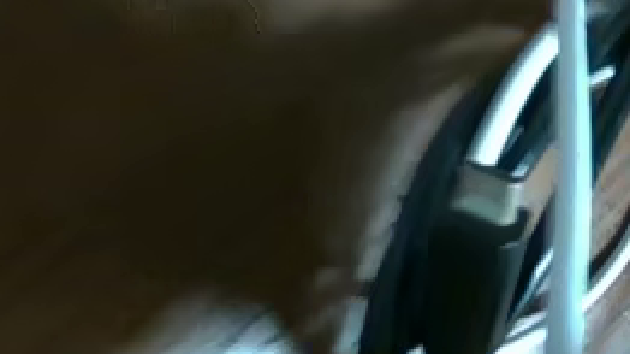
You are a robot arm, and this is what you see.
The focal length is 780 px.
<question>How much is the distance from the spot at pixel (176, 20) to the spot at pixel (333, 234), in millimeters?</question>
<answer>38 millimeters.</answer>
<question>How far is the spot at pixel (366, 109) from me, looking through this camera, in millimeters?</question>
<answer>118 millimeters.</answer>
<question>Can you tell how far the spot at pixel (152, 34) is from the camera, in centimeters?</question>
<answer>10.7 centimeters.</answer>
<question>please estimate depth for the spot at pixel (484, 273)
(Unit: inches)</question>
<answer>3.8 inches.</answer>
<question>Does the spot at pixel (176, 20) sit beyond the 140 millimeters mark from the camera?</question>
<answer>No.</answer>
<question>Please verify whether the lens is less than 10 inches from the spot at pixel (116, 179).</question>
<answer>Yes.</answer>
